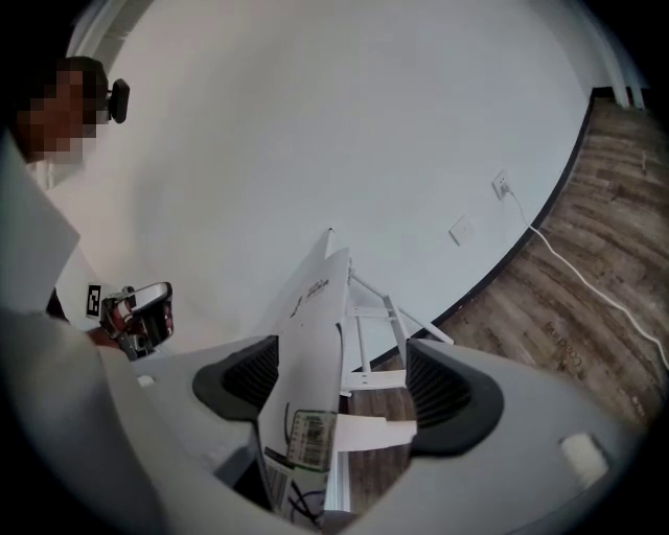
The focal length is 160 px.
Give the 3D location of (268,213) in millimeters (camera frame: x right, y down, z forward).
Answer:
(-206, -155, 437)

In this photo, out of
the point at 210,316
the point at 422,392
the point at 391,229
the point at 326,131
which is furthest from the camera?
the point at 210,316

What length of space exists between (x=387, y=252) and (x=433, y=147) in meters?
0.336

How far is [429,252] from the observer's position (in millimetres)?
467

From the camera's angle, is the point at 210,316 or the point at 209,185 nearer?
the point at 209,185

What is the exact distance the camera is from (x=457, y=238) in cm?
44.4

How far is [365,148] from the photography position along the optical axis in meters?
0.352

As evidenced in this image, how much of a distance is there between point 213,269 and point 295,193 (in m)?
0.427

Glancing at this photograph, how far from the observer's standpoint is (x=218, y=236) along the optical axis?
1.533ft

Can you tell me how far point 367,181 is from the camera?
39.1 cm

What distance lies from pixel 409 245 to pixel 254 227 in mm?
484

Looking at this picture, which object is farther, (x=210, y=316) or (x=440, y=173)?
(x=210, y=316)

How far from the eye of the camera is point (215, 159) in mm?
349

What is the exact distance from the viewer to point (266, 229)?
46.0cm

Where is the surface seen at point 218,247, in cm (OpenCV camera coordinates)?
(-41.9, -6.6, 48.4)

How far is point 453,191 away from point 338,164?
0.350 m

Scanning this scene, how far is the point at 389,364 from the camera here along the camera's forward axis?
2.325 ft
